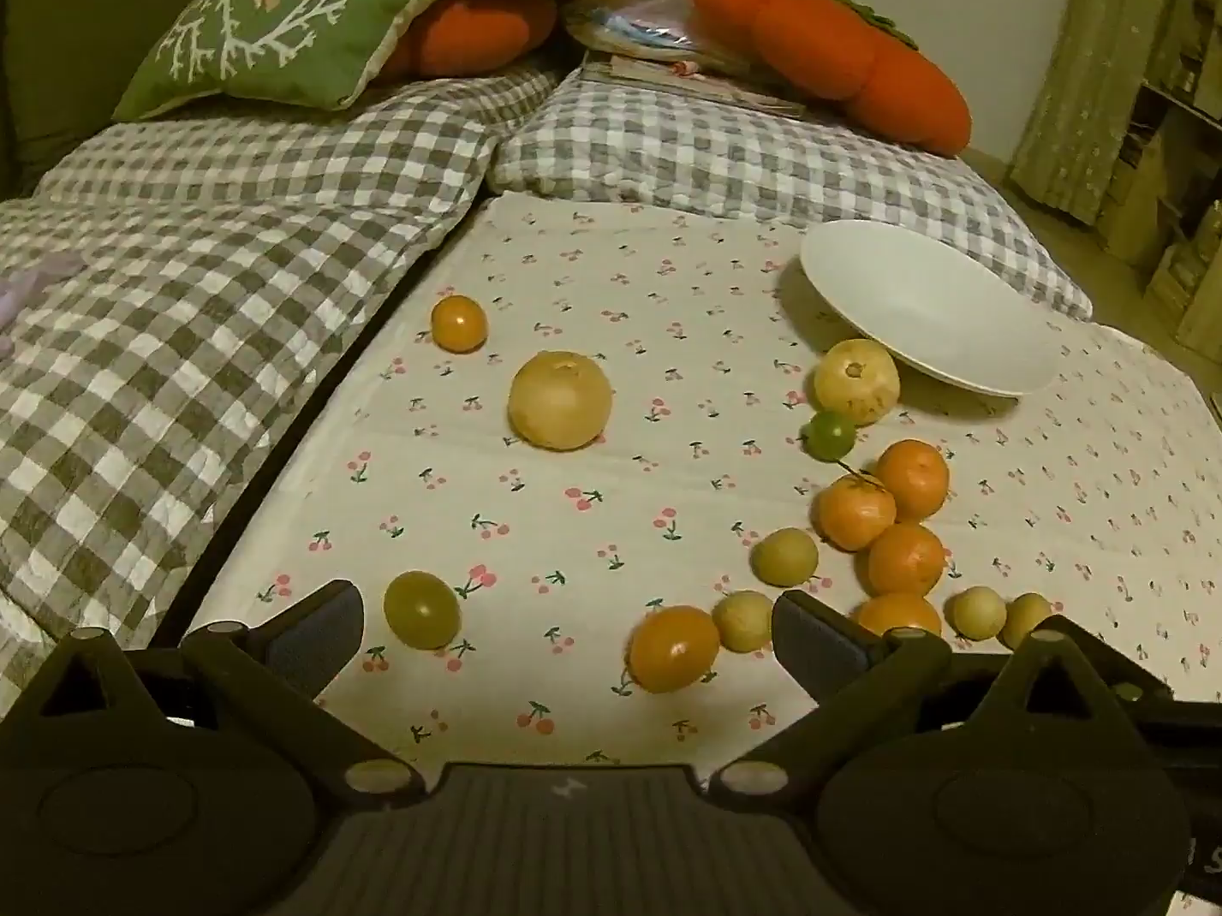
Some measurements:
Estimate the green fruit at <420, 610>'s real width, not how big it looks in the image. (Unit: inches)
Something like 1.3 inches.
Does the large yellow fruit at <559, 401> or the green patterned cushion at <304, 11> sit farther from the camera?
The green patterned cushion, by depth.
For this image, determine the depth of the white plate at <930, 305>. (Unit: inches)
About 17.1 inches from the camera.
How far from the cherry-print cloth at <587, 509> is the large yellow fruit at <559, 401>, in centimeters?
That's roughly 5.2 centimeters.
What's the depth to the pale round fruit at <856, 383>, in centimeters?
Maybe 32.8 centimeters.
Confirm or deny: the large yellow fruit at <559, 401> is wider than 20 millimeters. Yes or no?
yes
